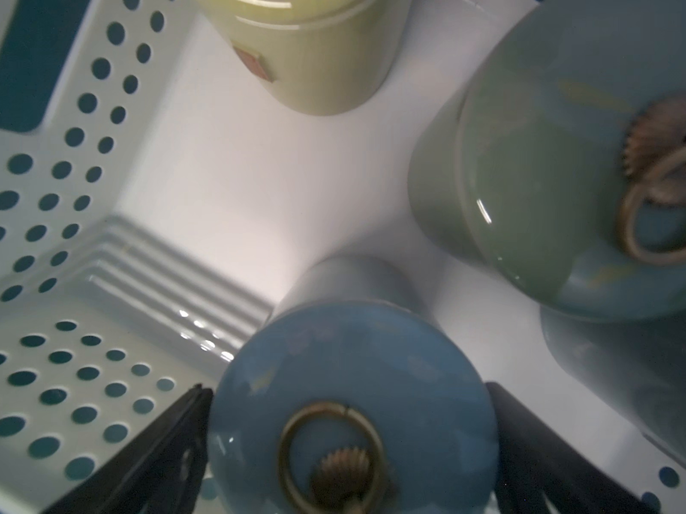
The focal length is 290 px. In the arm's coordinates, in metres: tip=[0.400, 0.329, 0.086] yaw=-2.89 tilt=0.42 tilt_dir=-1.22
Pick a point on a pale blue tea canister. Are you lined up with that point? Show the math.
Pale blue tea canister: at (354, 418)
Going straight down, the gripper lands at: (353, 411)
Gap right in the picture ≈ 0.000 m
Gap up in the picture ≈ 0.016 m (as if seen from straight overhead; perspective puts the point's pixel below the landing spot)
Picture right, in the arm's axes = (cos(yaw), sin(yaw)) = (cos(-2.89), sin(-2.89)) = (-0.969, -0.249)
Picture up, in the arm's axes = (-sin(yaw), cos(yaw)) = (0.249, -0.969)
Move = gap right * picture right + gap up * picture up = 0.000 * (-0.969, -0.249) + 0.016 * (0.249, -0.969) = (0.004, -0.016) m
Target = tip + move = (0.400, 0.329) + (0.004, -0.016) = (0.404, 0.313) m
Distance to move = sqrt(0.004^2 + (-0.016)^2) = 0.016 m
Lined up (within 0.02 m)? 0.016 < 0.02, so yes
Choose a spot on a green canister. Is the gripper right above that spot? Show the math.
Green canister: at (317, 49)
Going straight down, the gripper lands at: (353, 411)
Gap right in the picture ≈ -0.011 m
Gap up in the picture ≈ 0.105 m
Picture right, in the arm's axes = (cos(yaw), sin(yaw)) = (cos(-2.89), sin(-2.89)) = (-0.969, -0.249)
Picture up, in the arm's axes = (-sin(yaw), cos(yaw)) = (0.249, -0.969)
Move = gap right * picture right + gap up * picture up = -0.011 * (-0.969, -0.249) + 0.105 * (0.249, -0.969) = (0.037, -0.099) m
Target = tip + move = (0.400, 0.329) + (0.037, -0.099) = (0.437, 0.230) m
Distance to move = sqrt(0.037^2 + (-0.099)^2) = 0.106 m
Lined up (within 0.02 m)? 0.106 >= 0.02, so no
